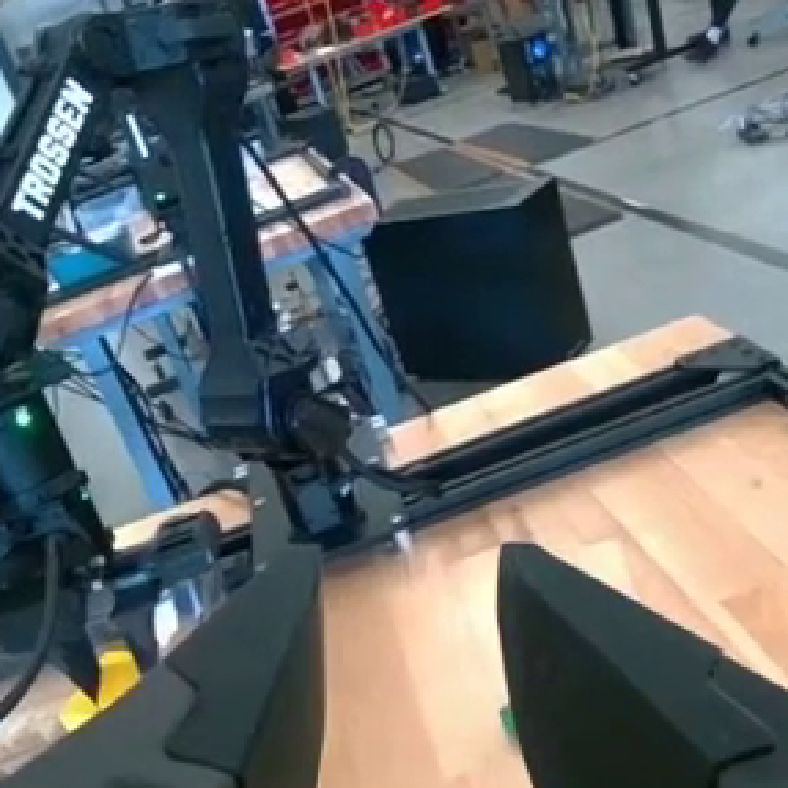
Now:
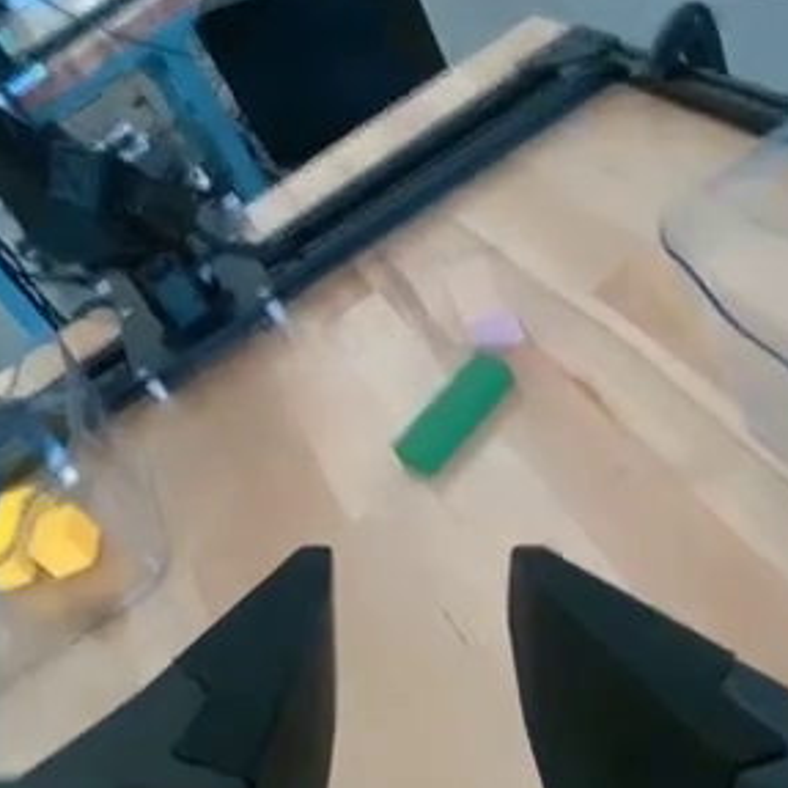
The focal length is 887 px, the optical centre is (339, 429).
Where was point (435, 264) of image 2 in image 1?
[565, 531]
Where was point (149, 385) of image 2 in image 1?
hidden
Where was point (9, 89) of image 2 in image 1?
[189, 261]
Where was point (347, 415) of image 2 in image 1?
[456, 663]
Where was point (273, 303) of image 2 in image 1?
[402, 531]
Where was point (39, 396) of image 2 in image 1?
hidden
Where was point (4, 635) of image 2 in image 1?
out of view
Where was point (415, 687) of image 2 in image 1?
out of view
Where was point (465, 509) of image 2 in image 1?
out of view
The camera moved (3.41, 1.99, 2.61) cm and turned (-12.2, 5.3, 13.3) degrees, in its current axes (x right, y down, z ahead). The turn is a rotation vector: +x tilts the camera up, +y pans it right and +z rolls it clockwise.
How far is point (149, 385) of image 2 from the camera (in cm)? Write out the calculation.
Same point in image 1: hidden, so can't triangulate
Depth: about 65.5 cm
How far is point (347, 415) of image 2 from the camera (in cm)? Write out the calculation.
Same point in image 1: (456, 663)
Lens distortion: small
Corrected for the turn = (456, 663) rotated by (12.2, -5.3, -13.3) degrees = (399, 447)
Disparity in x = 399 - 347 = 52 px
Pixels from centre = 399 - 339 = 60 px
Depth = (focal length * move right - pixels from centre * move ahead) / disparity = (887 * 3.41 - 60 * 2.61) / 52 = (3024.67 - 156.6) / 52 = 2868.07 / 52 = 55.2 cm
